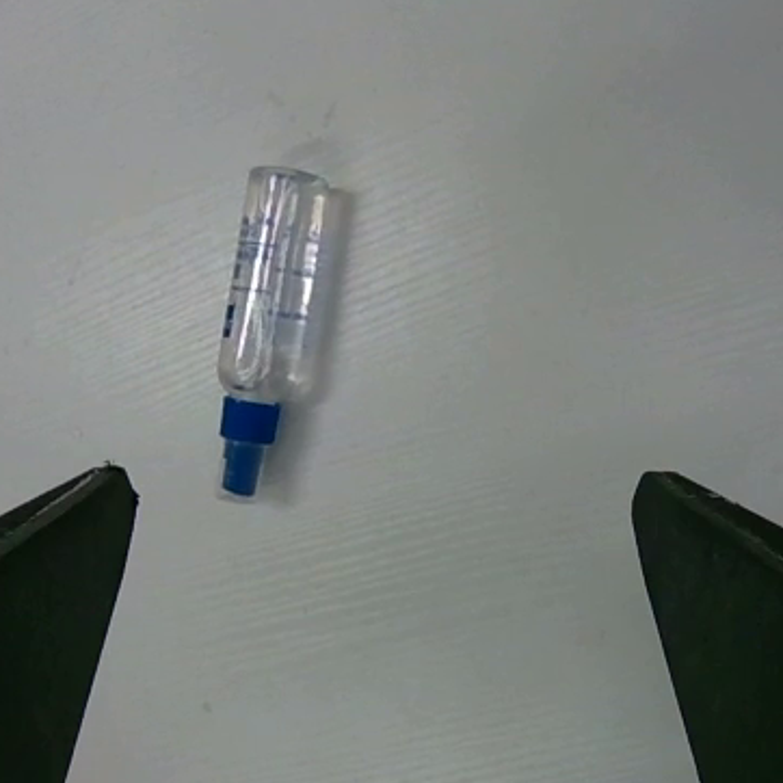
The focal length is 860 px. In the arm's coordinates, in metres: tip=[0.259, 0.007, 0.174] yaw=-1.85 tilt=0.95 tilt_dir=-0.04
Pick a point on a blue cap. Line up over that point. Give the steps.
Blue cap: at (249, 422)
Spot straight below the gripper: (535, 447)
Gap right in the image ≈ -0.106 m
Gap up in the image ≈ 0.009 m
Image right, in the arm's axes = (cos(yaw), sin(yaw)) = (cos(-1.85), sin(-1.85)) = (-0.276, -0.961)
Image up, in the arm's axes = (-sin(yaw), cos(yaw)) = (0.961, -0.276)
Move = gap right × image right + gap up × image up = -0.106 × (-0.276, -0.961) + 0.009 × (0.961, -0.276) = (0.038, 0.099) m
New position = tip + move = (0.259, 0.007) + (0.038, 0.099) = (0.297, 0.106) m
Length of the move = √(0.038² + 0.099²) = 0.106 m
Lined up to begin with (within 0.02 m)? 0.106 ≥ 0.02, so no
